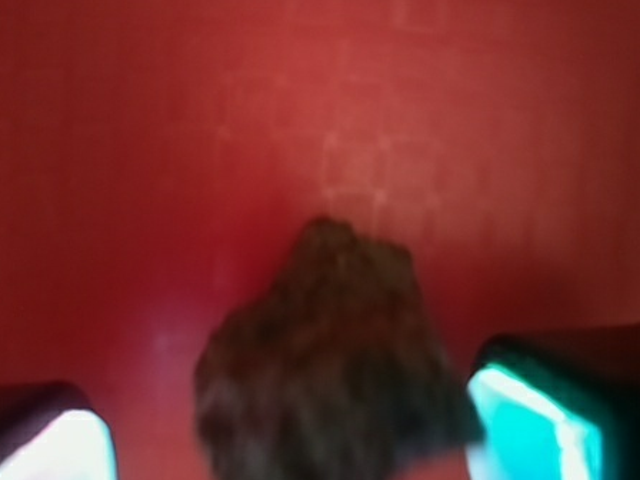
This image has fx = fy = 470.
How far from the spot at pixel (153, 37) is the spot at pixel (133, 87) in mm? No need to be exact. 10mm
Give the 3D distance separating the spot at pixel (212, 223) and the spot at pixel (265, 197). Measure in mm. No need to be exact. 11mm
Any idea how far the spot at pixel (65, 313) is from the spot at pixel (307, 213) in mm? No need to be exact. 50mm
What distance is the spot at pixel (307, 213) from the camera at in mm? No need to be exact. 89mm
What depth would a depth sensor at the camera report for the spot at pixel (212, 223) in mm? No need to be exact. 87mm
